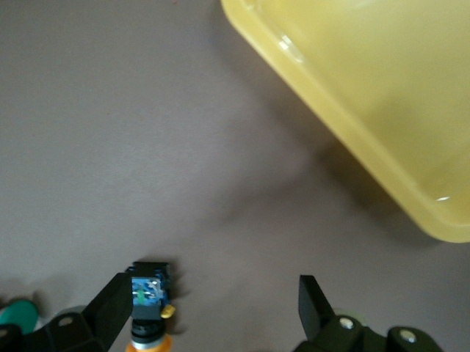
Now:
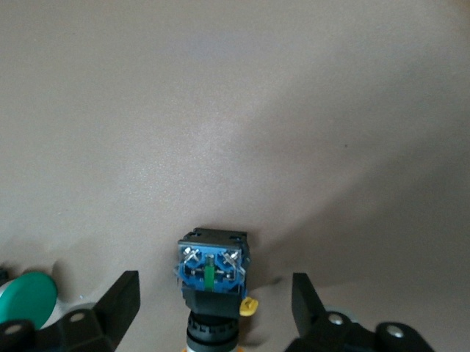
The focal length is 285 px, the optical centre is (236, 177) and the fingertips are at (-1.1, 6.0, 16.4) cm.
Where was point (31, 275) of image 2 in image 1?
[17, 302]
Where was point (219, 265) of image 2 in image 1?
[146, 289]
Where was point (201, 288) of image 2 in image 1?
[136, 304]
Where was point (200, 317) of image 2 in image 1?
[138, 321]
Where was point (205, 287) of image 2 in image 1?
[139, 303]
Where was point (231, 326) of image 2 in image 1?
[158, 324]
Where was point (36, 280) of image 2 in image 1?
[21, 305]
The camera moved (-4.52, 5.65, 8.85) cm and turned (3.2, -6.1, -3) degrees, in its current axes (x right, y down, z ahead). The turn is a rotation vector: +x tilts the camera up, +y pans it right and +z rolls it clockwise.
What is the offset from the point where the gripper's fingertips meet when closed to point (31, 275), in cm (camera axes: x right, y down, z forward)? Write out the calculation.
Same point in image 1: (17, 302)
Lens distortion: small
Corrected for the turn = (17, 302) rotated by (-3.2, 6.1, 3) degrees = (51, 301)
Disparity in y = 301 − 275 = 26 px
Pixels from centre = 301 − 177 = 124 px
Depth = (focal length × move down − pixels from centre × move ahead) ÷ disparity = (285 × 5.65 − 124 × 8.85) ÷ 26 = (1610.25 − 1097.4) ÷ 26 = 512.85 ÷ 26 = 19.7 cm
Right of the camera ≈ -14.4 cm
Down from the camera ≈ 6.9 cm
From the fingertips = (right, down, depth) − fingertips = (-14.4, 6.9, 19.7) − (-1.1, 6.0, 16.4) = (-13.3, 0.9, 3.3) cm
If I closed now, would that point be between the fingertips? no
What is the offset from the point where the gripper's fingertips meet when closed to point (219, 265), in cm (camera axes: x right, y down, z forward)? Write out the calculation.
Same point in image 1: (146, 289)
Lens distortion: small
Corrected for the turn = (146, 289) rotated by (-3.2, 6.1, 3) degrees = (171, 300)
Disparity in x = 171 − 219 = -48 px
Pixels from centre = 171 − 236 = -65 px
Depth = (focal length × move right − pixels from centre × move ahead) ÷ disparity = (285 × (-4.52) − (-65) × 8.85) ÷ (-48) = (-1288.2 − (-575.25)) ÷ (-48) = -712.95 ÷ (-48) = 14.9 cm
Right of the camera = (x − centre x) × depth ÷ focal length = (219 − 236) × 14.9 ÷ 285 = -0.9 cm
Down from the camera = (y − centre y) × depth ÷ focal length = (265 − 177) × 14.9 ÷ 285 = 4.6 cm
From the fingertips = (right, down, depth) − fingertips = (-0.9, 4.6, 14.9) − (-1.1, 6.0, 16.4) = (0.2, -1.4, -1.5) cm
If I closed now, would that point be between the fingertips? maybe
